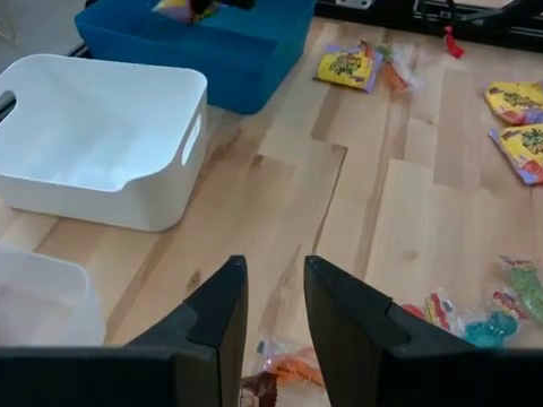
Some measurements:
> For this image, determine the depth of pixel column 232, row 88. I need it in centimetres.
I'd estimate 40.0 centimetres.
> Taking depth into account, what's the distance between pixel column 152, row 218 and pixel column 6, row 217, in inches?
Somewhere around 5.9 inches.
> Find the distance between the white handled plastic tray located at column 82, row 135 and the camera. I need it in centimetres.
Roughly 38.6 centimetres from the viewpoint.
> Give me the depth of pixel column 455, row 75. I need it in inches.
The depth is 19.4 inches.
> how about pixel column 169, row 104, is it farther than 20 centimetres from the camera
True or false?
True.
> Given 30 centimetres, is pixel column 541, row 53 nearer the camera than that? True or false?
False.
